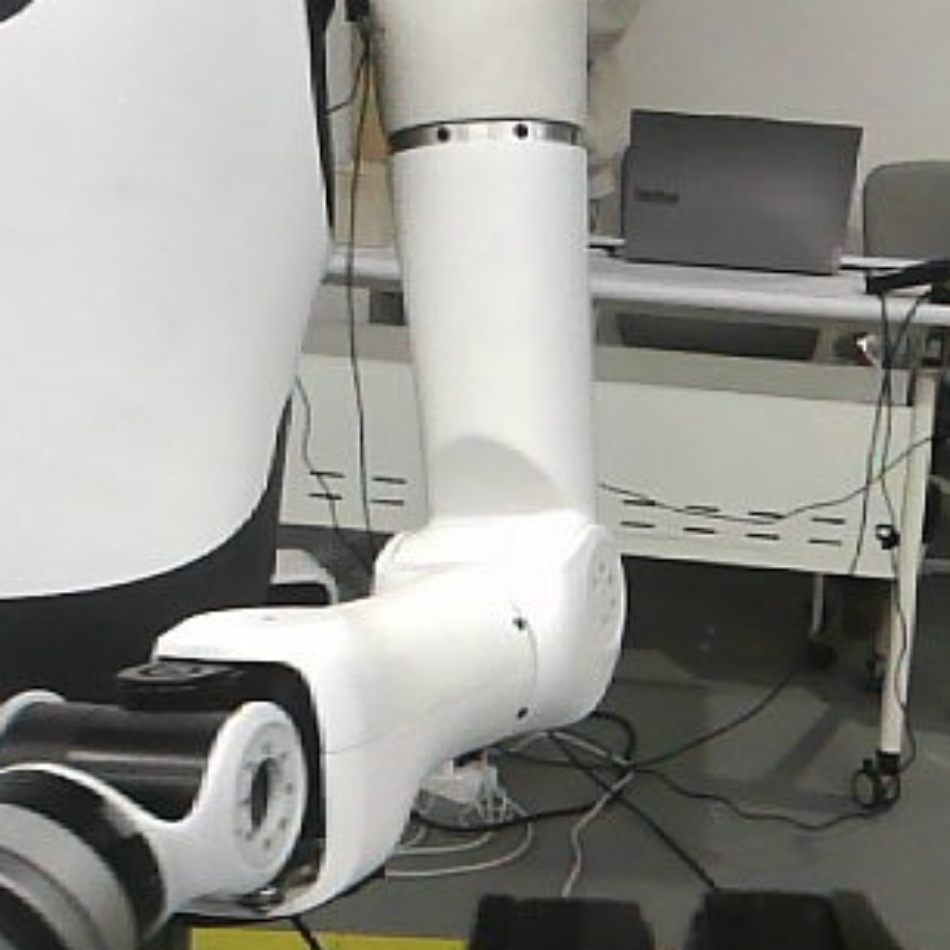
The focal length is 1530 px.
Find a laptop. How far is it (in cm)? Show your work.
Pixel: (721, 190)
Edge pixels: (622, 183), (847, 201)
Span in pixels = √((847 - 622)² + (201 - 183)²) = 226 px
True span ≈ 33.8 cm
Distance = focal length × true span / span in pixels = 1530 × 33.8 / 226 = 228.8 cm
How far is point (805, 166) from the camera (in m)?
2.264
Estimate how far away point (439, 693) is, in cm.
55.1
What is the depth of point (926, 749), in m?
2.686
